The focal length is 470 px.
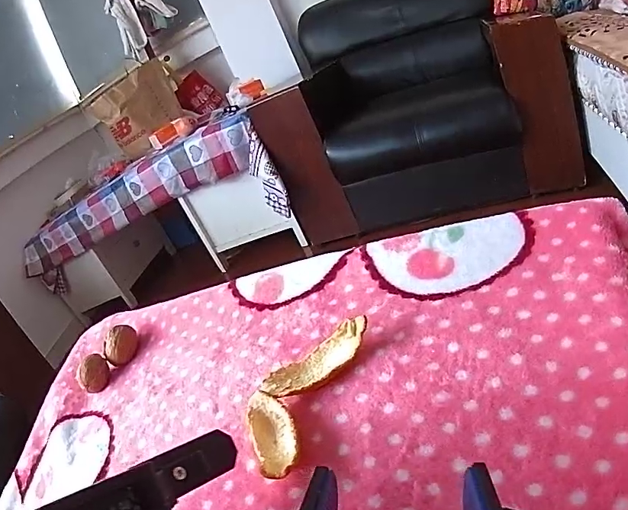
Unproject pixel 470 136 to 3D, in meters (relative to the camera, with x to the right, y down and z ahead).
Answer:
(0.415, -0.345, 1.234)

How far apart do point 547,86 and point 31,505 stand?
1360 mm

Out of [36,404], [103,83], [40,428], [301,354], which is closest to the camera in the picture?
[301,354]

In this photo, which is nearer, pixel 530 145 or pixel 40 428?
pixel 40 428

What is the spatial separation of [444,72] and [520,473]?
1.604m

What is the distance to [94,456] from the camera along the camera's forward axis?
31.5 centimetres

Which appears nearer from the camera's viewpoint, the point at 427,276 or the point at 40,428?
the point at 427,276

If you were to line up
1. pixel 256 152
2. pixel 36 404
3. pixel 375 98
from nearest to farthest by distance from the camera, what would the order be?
pixel 36 404, pixel 256 152, pixel 375 98

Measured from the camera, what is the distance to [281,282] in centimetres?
37.4

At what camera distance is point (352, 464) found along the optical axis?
211 millimetres

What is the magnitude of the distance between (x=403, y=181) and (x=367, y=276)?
107.7cm

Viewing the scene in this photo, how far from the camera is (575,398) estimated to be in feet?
0.589

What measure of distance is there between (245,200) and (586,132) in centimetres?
111.1

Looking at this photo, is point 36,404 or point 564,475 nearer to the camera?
point 564,475

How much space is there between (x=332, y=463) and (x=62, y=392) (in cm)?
32.6

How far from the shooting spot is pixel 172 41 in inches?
78.90

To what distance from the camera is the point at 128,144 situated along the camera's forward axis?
1.900m

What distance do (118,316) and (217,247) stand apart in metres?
1.328

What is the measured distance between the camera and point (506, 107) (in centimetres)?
117.7

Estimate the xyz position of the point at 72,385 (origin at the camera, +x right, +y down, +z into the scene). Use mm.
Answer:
(-246, 113, 414)

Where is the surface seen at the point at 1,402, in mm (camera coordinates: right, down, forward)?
(-823, 309, 972)

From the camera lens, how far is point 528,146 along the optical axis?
4.010 ft

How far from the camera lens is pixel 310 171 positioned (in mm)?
1440
